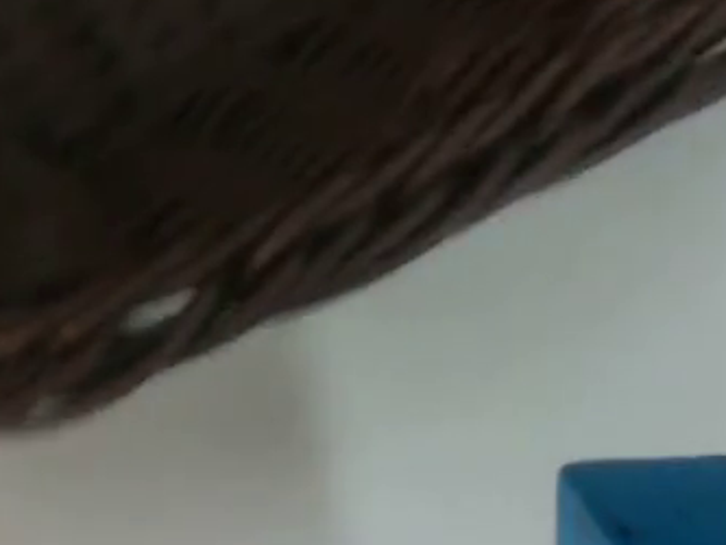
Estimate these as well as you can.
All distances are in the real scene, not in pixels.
Any idea how far point x=705, y=365 is from point x=297, y=138? Answer in a sentence. They're about 11.6 centimeters apart.
Depth to point x=541, y=465, please. Tell me briefly. Maybe 25.8 centimeters.
Point x=705, y=365 is how far from the camera? Answer in a sentence. Point x=705, y=365 sits about 27.2 centimeters away.
